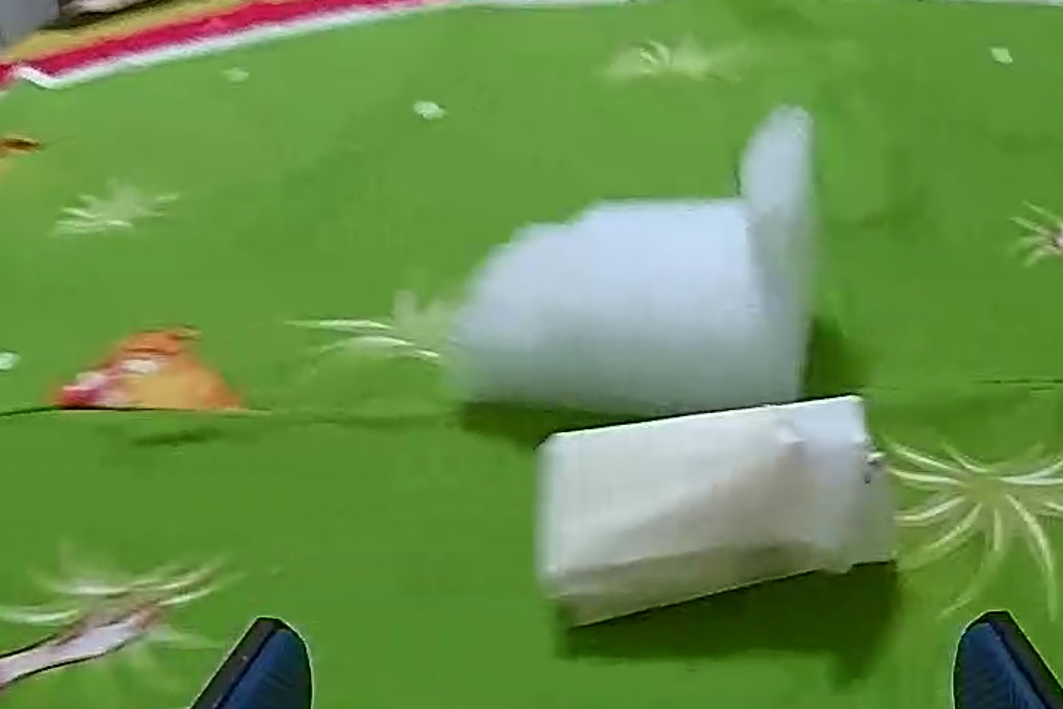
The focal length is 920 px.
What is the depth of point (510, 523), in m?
0.204
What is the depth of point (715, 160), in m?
0.317
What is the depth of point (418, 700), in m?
0.171
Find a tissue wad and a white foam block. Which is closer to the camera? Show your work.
Tissue wad: pixel (681, 506), depth ~ 17.3 cm
White foam block: pixel (624, 305), depth ~ 20.8 cm
Comparison: 17.3 < 20.8
Answer: tissue wad
